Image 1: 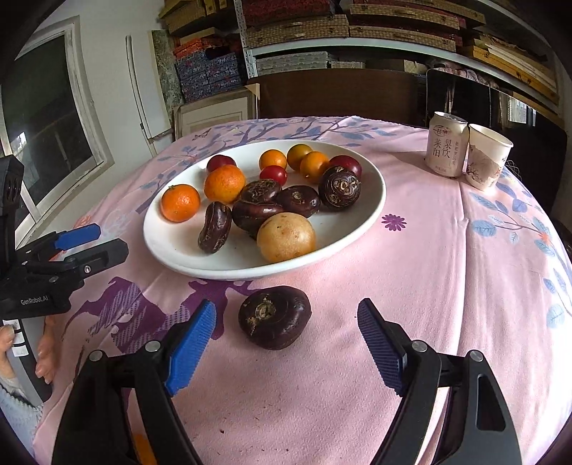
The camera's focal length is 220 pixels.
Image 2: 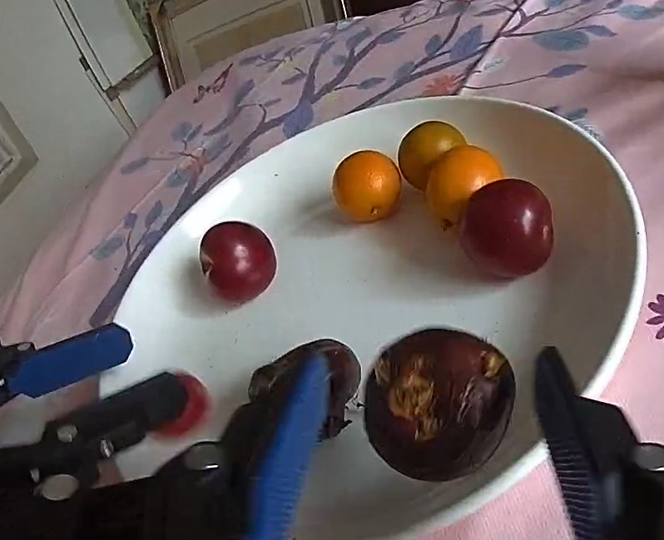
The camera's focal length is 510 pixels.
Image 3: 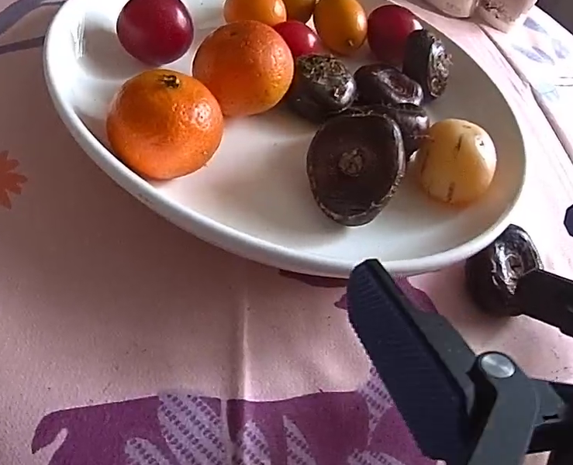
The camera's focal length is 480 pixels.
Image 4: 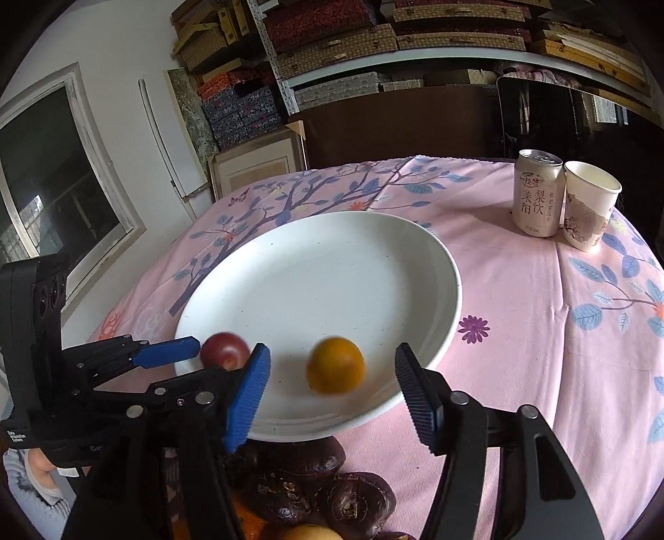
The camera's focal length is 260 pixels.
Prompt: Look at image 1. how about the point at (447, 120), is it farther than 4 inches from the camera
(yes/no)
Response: yes

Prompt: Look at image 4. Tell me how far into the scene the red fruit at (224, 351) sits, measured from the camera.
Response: Depth: 6.7 inches.

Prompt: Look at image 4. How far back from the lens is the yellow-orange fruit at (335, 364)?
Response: That's 5.8 inches.

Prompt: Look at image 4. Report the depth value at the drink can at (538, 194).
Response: Roughly 7.5 inches from the viewpoint.

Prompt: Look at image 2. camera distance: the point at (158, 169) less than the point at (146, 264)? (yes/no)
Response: no

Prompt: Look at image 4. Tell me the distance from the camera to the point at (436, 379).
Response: Around 3.4 inches.

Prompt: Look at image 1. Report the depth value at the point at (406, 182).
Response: Roughly 9.7 inches from the viewpoint.

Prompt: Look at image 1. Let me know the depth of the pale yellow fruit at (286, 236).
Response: 5.8 inches, roughly.

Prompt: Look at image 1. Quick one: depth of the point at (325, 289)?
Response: Maybe 6.2 inches.

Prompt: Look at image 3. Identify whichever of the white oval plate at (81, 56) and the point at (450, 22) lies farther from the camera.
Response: The point at (450, 22) is farther.

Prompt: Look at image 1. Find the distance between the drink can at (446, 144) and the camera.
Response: The camera is 8.7 inches from the drink can at (446, 144).

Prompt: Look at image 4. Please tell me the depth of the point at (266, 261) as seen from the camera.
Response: It's about 11.7 inches away.

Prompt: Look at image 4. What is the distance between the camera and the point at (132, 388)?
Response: Depth: 8.5 inches.

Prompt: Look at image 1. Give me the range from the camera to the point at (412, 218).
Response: 7.8 inches from the camera.

